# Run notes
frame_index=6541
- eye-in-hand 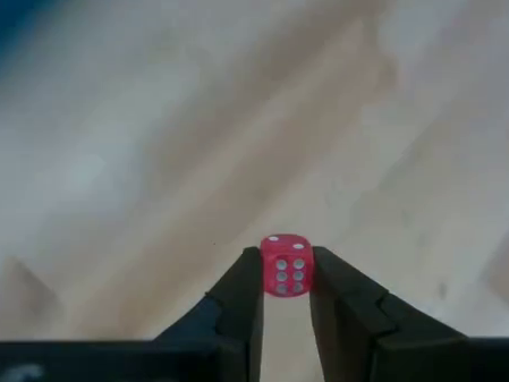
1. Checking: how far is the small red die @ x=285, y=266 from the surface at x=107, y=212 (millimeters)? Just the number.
142
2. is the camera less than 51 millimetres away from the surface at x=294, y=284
nope
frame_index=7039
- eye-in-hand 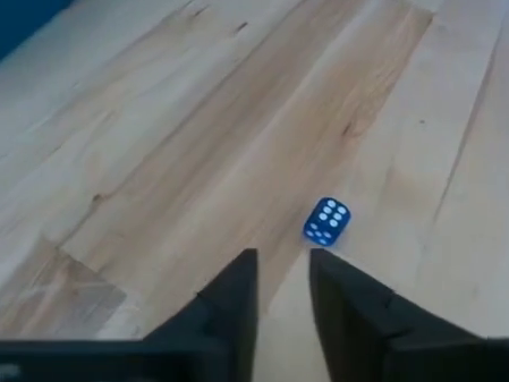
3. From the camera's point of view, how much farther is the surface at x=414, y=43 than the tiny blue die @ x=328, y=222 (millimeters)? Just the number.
90
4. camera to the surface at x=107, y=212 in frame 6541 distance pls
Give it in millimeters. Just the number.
205
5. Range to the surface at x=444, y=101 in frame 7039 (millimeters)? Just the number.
205
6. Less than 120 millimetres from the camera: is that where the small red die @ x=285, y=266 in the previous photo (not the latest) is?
yep
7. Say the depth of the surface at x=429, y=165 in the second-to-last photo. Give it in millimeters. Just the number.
250
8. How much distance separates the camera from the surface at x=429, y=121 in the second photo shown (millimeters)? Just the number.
195
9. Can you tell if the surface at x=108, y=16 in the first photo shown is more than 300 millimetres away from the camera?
nope
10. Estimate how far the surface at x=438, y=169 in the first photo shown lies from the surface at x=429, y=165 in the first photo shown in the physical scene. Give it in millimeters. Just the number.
7
